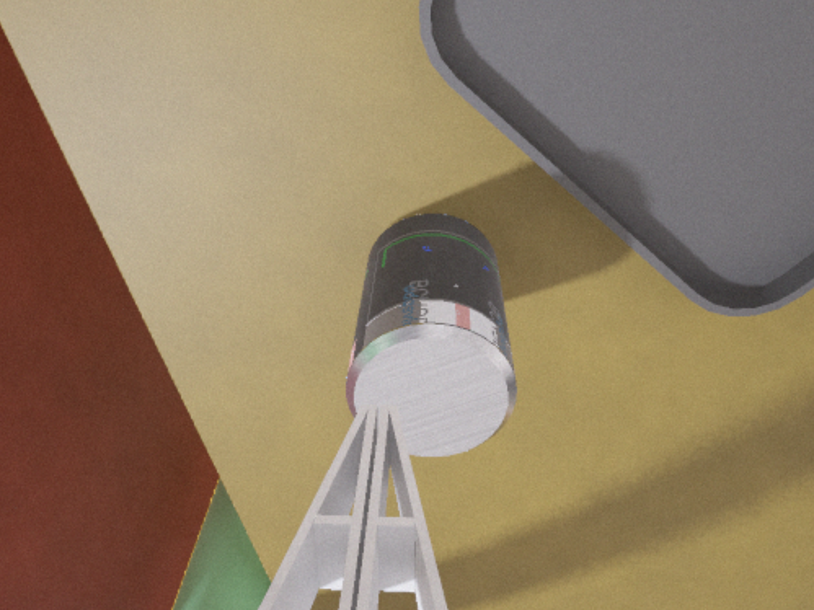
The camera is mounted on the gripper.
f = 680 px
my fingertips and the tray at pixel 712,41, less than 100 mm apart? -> No.
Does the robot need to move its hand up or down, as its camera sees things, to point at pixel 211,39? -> Up.
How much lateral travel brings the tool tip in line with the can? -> 11 mm right.
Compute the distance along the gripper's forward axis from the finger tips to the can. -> About 122 mm.
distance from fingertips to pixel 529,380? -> About 302 mm.
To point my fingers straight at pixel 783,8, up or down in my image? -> Up.
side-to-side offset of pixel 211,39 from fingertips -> 100 mm left.
